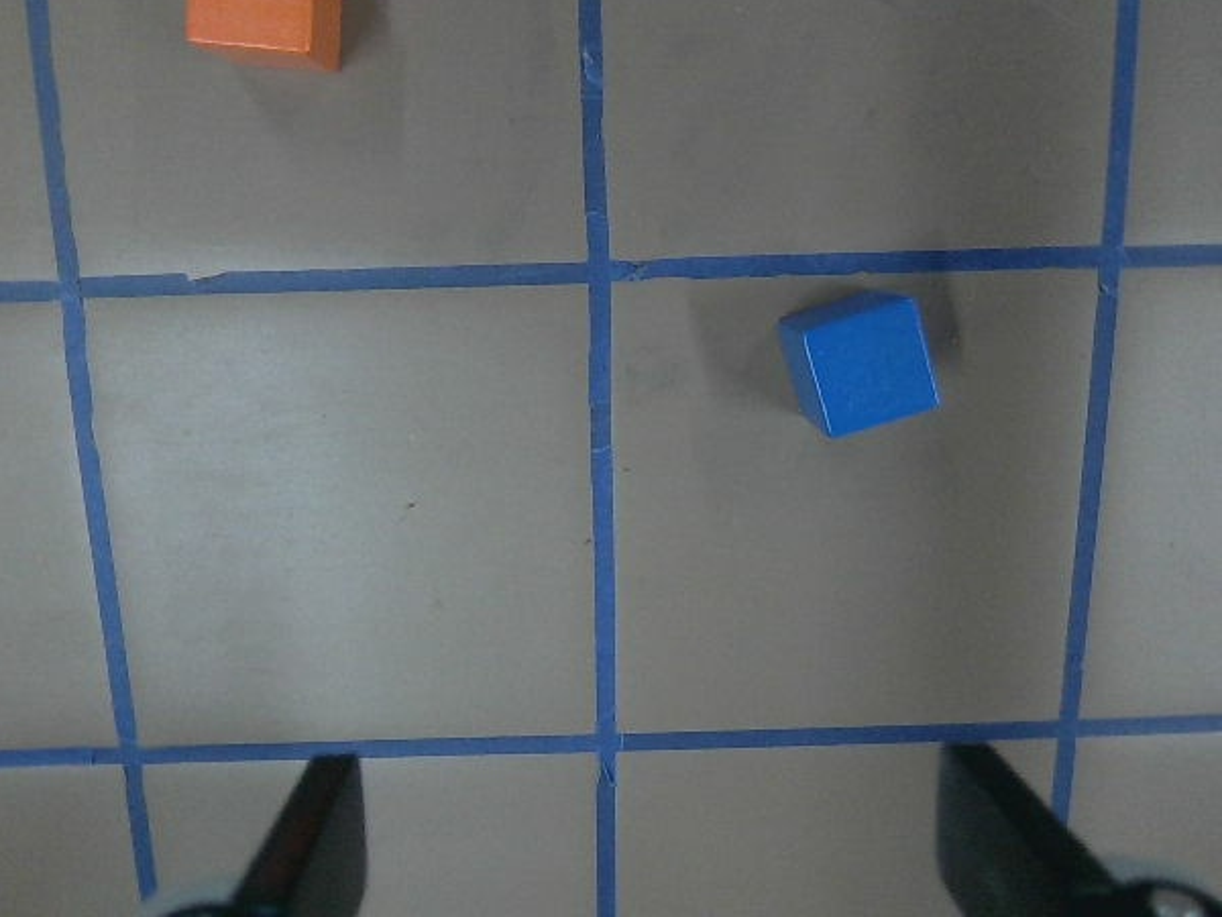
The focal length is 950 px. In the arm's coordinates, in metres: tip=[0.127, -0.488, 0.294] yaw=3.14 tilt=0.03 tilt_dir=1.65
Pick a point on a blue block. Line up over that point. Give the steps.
Blue block: pixel (858, 351)
Spot straight below the gripper: (599, 462)
Offset right in the picture: about 0.107 m
Offset up in the picture: about 0.054 m
Picture right, in the arm's axes = (cos(yaw), sin(yaw)) = (cos(3.14), sin(3.14)) = (-1.000, 0.002)
Picture up, in the arm's axes = (-sin(yaw), cos(yaw)) = (-0.002, -1.000)
Move = offset right * picture right + offset up * picture up = 0.107 * (-1.000, 0.002) + 0.054 * (-0.002, -1.000) = (-0.107, -0.054) m
Goal = tip + move = (0.127, -0.488) + (-0.107, -0.054) = (0.020, -0.542) m
Distance to move = sqrt((-0.107)^2 + (-0.054)^2) = 0.120 m
Lined up to begin with (within 0.02 m)? 0.120 >= 0.02, so no
